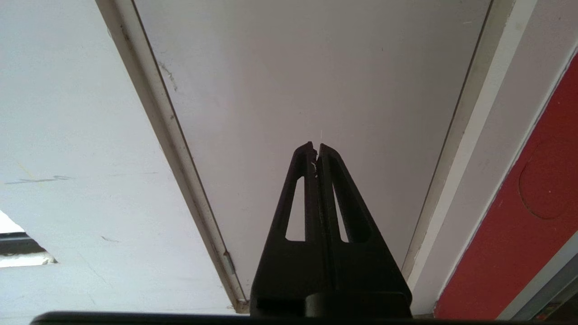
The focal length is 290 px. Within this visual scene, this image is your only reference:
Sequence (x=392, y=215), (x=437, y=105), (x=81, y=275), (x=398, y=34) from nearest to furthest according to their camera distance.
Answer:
1. (x=398, y=34)
2. (x=437, y=105)
3. (x=392, y=215)
4. (x=81, y=275)

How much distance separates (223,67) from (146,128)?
190mm

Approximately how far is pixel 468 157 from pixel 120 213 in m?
0.79

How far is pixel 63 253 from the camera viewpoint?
2.673 feet

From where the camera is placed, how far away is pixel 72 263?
0.84 metres

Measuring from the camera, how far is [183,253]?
809 millimetres

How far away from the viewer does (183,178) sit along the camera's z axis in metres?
0.66

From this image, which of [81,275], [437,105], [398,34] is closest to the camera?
[398,34]

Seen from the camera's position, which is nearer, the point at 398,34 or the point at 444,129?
the point at 398,34

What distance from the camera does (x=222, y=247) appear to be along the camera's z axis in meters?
0.83

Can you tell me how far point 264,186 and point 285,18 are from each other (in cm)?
36.2

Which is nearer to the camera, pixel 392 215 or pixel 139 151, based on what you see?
pixel 139 151

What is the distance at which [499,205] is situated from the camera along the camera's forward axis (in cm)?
63.5

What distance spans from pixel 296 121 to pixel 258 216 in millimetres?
292

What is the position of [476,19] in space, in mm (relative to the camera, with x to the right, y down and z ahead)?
(291, -229, 452)

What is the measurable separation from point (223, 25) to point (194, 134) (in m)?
0.22

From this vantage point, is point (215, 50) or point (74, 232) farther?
point (74, 232)

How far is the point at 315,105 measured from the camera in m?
0.55

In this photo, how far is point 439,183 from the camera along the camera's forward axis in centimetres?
66.1

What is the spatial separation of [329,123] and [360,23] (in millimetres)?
183

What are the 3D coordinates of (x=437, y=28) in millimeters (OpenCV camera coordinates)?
(235, -219, 460)

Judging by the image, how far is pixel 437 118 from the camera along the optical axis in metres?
0.56

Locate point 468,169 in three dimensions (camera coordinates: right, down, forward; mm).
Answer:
(370, 5, 599)
